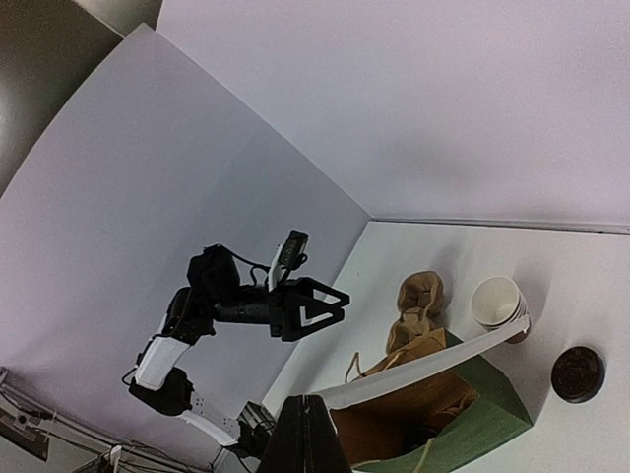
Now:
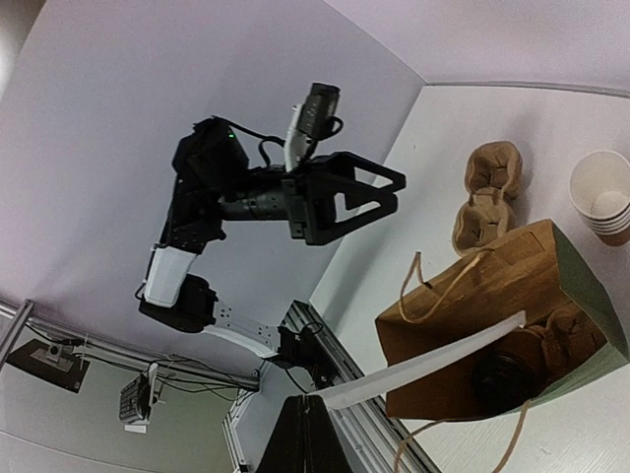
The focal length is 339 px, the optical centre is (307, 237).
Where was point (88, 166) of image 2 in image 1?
[81, 259]
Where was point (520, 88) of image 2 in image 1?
[446, 225]
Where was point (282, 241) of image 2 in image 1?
[240, 349]
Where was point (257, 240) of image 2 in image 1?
[220, 346]
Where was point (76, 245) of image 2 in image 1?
[59, 327]
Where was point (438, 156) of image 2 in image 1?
[377, 282]
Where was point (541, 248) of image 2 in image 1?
[442, 347]
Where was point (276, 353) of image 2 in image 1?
[236, 441]
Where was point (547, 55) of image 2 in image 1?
[468, 200]
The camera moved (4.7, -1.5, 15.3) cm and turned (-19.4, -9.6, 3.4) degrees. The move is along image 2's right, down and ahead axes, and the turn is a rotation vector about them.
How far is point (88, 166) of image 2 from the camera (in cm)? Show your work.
In image 1: (81, 259)
Lens distortion: too large to triangulate
Depth ≈ 65.2 cm
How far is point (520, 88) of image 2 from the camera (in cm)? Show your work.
In image 1: (446, 225)
Lens distortion: too large to triangulate
Depth ≈ 57.0 cm
